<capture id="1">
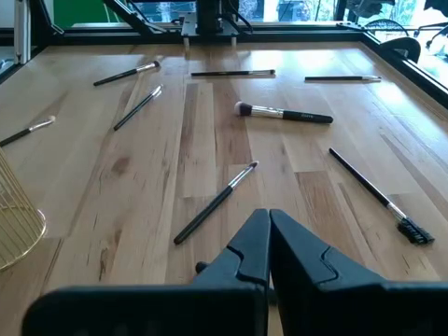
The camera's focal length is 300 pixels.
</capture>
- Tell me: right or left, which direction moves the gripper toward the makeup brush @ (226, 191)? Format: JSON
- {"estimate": "left"}
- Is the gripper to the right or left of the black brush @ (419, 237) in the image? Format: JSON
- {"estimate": "left"}
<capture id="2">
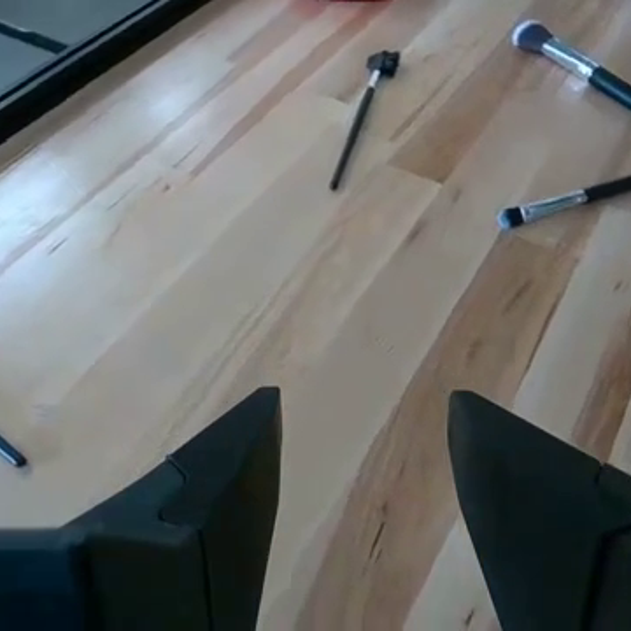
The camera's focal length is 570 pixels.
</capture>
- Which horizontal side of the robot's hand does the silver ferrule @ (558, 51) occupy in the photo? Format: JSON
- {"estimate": "right"}
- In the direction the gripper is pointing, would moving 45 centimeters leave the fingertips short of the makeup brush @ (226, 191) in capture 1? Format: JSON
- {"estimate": false}
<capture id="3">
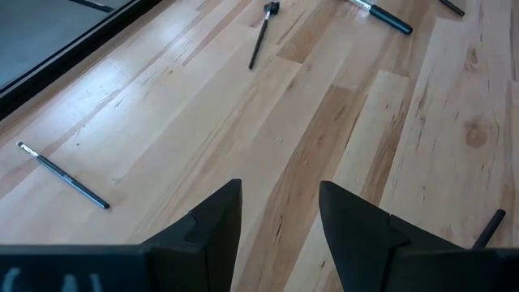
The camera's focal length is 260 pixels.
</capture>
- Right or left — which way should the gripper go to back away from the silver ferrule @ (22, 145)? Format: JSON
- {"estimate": "right"}
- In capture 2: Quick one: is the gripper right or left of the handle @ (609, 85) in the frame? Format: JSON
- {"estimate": "left"}
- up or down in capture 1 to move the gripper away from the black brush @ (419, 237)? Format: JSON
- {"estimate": "up"}
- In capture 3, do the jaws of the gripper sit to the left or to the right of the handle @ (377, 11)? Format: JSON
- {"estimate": "left"}
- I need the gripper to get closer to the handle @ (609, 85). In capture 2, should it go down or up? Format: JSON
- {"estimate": "up"}
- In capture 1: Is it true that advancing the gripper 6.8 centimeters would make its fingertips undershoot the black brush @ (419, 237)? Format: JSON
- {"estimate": true}
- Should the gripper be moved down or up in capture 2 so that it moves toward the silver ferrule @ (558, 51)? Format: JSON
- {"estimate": "up"}
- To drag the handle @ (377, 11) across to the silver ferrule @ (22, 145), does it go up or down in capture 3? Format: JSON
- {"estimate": "down"}
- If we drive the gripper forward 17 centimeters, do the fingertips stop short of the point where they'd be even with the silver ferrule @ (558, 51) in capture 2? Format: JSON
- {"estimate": true}
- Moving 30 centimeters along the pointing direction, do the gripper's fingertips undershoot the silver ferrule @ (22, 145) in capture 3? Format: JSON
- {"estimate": false}
